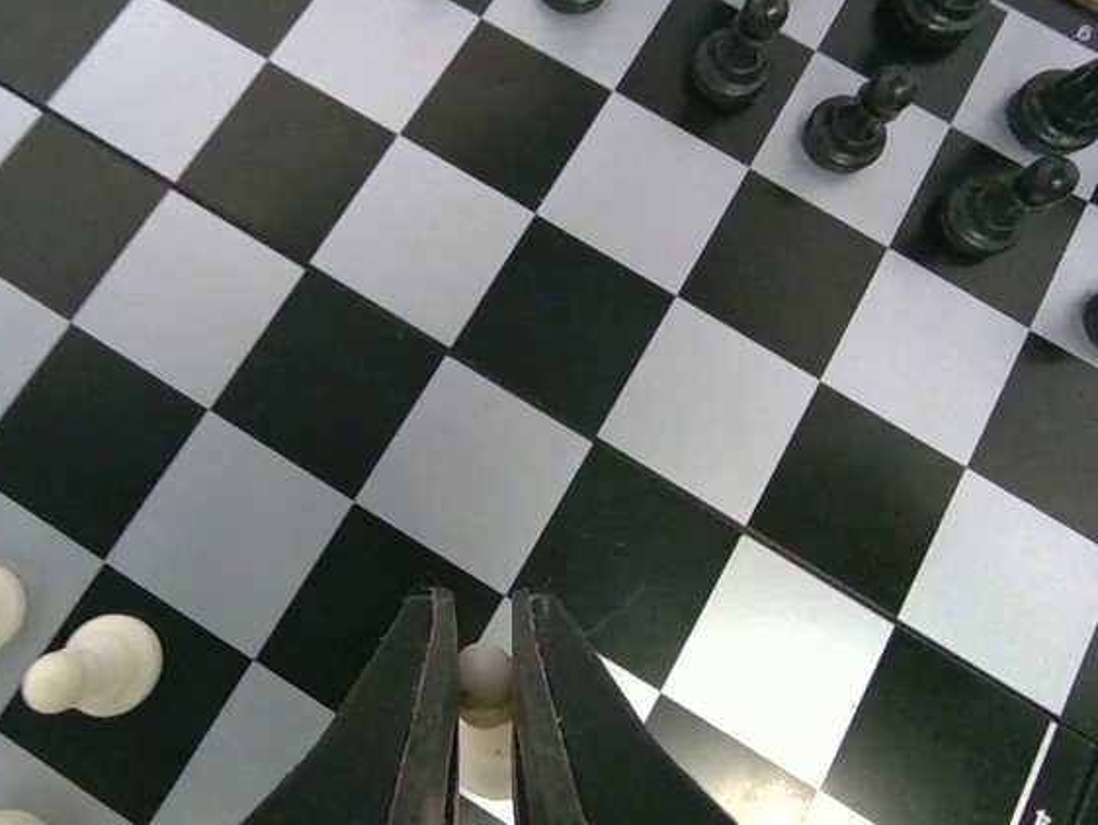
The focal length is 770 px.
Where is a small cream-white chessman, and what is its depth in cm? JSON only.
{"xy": [106, 669], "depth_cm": 11.8}
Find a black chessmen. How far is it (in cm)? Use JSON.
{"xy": [844, 131], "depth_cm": 14.6}
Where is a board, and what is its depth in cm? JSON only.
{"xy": [309, 278], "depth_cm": 14.5}
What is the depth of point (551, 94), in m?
0.155
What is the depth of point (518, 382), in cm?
14.3
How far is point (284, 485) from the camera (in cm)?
13.7
